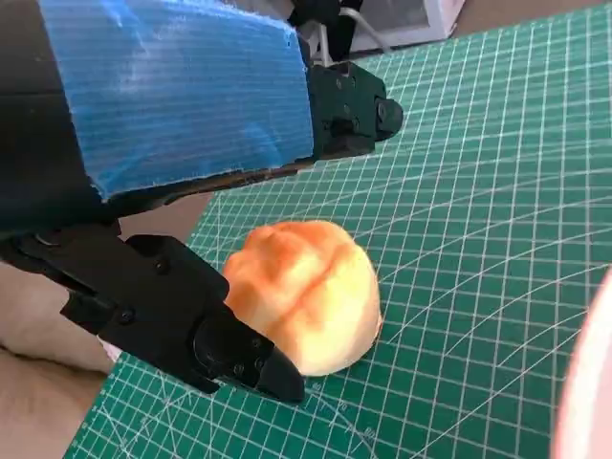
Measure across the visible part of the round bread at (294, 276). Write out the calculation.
True span ≈ 7.5 cm
Edge pixels: (248, 236), (371, 344)
Apparent span = sqrt((371 - 248)^2 + (344 - 236)^2) = 164 px
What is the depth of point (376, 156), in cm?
23.9
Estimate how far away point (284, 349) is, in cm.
14.7
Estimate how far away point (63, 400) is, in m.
0.496
